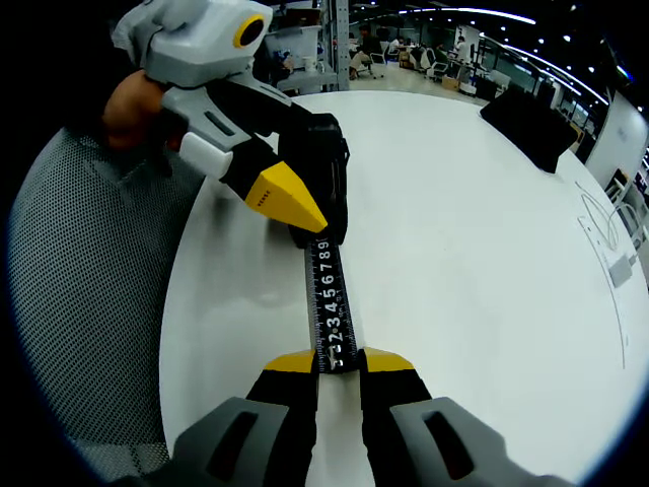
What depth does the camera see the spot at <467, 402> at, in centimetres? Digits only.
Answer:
9.6
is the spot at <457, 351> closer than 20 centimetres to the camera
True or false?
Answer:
True.
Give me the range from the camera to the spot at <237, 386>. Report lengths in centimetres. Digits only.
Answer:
11.3
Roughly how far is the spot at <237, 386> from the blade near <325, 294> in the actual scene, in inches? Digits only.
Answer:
3.5
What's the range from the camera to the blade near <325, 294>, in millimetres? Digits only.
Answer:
136
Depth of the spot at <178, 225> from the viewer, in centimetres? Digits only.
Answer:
20.8
